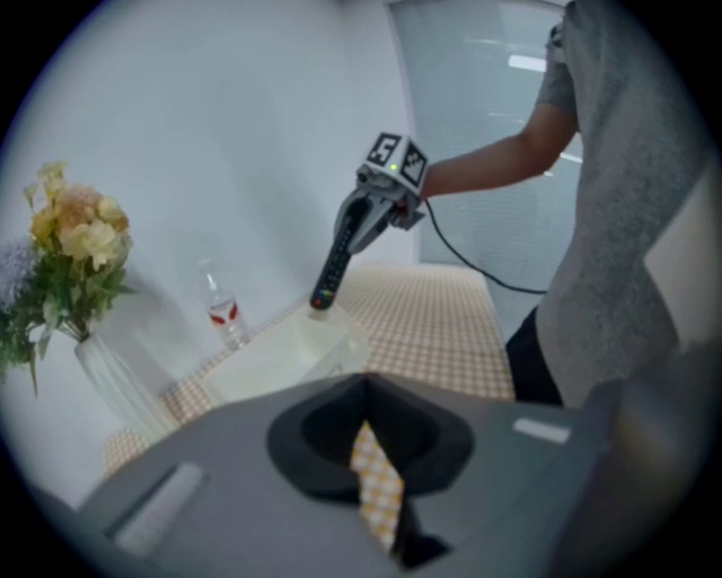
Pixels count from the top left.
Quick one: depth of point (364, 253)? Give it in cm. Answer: About 92 cm.
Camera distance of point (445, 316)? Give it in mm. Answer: Looks like 415 mm.
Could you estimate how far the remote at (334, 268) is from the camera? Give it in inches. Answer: Estimated at 10 in.
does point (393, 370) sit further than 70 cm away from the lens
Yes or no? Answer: no
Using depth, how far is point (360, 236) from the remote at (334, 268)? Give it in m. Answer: approx 0.06 m
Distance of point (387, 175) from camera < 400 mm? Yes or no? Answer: yes
